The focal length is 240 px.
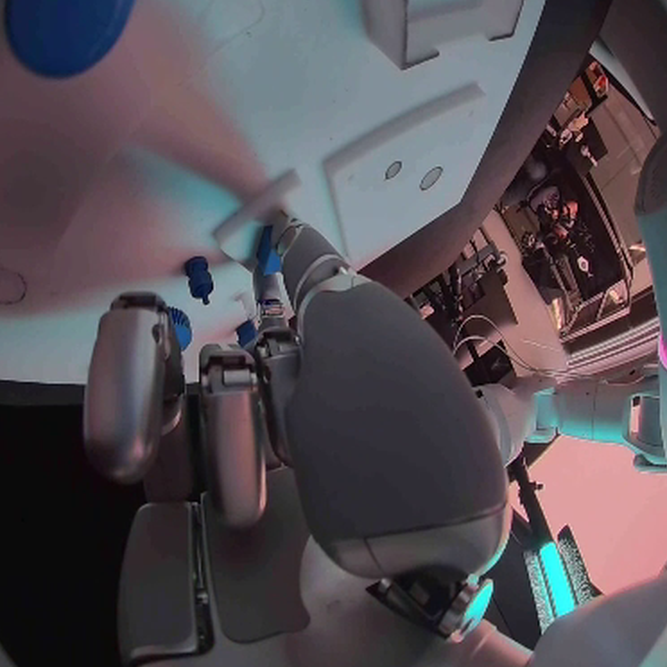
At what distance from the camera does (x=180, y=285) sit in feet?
0.425

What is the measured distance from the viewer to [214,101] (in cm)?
6.2

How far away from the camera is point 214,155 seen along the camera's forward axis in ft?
0.260

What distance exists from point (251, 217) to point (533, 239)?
3.159m

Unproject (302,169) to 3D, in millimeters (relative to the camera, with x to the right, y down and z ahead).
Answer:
(-16, -68, 112)

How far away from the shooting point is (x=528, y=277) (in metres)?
2.217

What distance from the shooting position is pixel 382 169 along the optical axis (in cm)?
13.1

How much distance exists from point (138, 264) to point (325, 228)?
11.9 cm

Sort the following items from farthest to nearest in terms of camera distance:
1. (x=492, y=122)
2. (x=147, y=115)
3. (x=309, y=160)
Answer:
1. (x=492, y=122)
2. (x=309, y=160)
3. (x=147, y=115)

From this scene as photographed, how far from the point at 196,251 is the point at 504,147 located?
0.320 metres

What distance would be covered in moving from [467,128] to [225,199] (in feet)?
0.537

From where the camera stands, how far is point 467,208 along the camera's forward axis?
315mm

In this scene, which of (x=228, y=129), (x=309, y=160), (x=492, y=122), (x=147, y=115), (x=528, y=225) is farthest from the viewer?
(x=528, y=225)

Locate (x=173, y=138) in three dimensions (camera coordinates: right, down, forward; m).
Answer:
(-0.057, -0.055, 0.063)

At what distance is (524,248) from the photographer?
2.192m

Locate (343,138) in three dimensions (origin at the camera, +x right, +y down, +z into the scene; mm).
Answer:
(6, -80, 108)

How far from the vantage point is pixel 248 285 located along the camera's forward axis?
17.4 centimetres

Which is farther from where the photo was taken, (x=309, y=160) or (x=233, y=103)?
(x=309, y=160)

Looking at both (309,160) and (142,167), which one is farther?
(309,160)

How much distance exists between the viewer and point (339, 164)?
0.116 metres

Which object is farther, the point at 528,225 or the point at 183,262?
the point at 528,225

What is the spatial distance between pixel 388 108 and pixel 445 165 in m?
0.084
